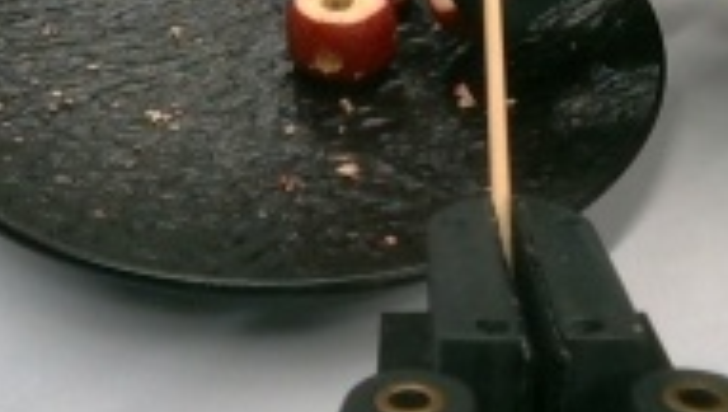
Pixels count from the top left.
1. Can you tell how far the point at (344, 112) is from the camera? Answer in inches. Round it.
9 in
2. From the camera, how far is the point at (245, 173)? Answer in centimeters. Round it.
20 cm
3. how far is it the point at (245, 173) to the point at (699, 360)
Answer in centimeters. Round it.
11 cm
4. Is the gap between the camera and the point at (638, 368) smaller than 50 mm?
No
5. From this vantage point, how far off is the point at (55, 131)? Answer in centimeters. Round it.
21 cm
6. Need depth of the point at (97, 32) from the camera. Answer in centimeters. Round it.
24 cm
